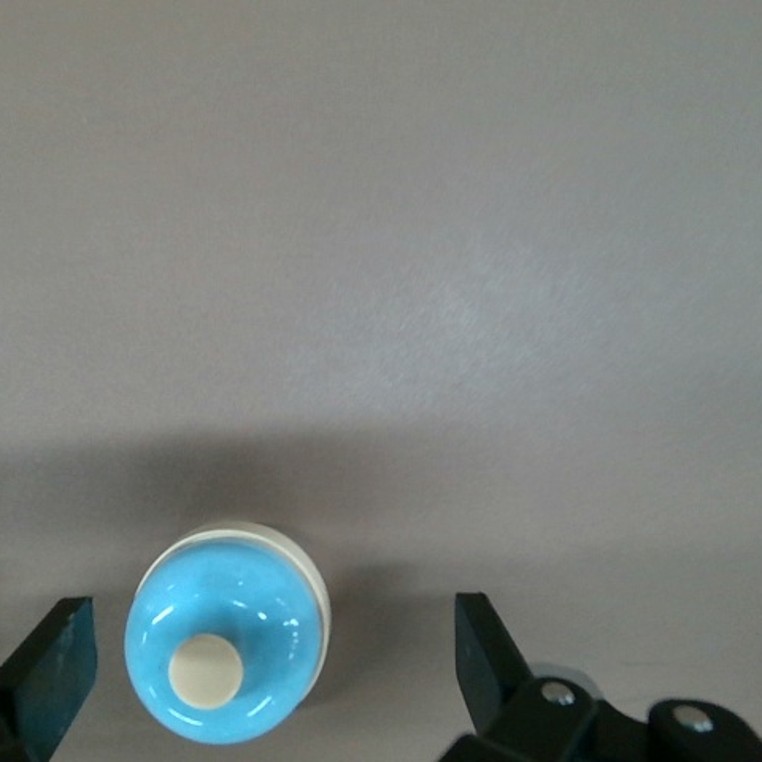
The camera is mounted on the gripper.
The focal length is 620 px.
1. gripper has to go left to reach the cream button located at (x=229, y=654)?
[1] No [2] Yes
[2]
